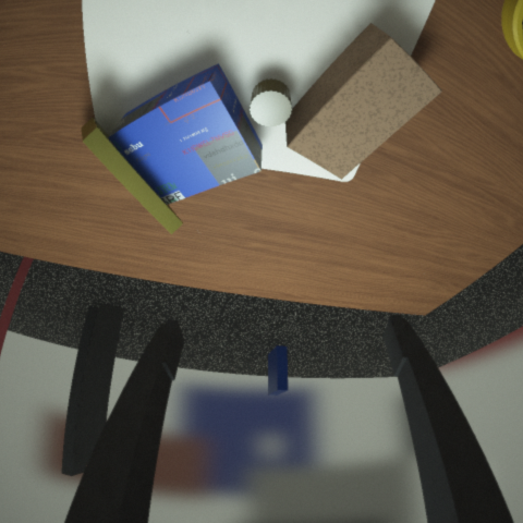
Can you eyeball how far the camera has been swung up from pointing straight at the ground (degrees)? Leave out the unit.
56
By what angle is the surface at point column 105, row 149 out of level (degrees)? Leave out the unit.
38
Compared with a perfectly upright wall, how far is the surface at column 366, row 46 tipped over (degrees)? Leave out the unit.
0
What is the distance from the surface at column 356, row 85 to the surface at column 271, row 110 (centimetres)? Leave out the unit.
7
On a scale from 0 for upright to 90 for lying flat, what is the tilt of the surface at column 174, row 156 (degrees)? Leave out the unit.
90
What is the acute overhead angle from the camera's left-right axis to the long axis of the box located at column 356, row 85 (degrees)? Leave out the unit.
58
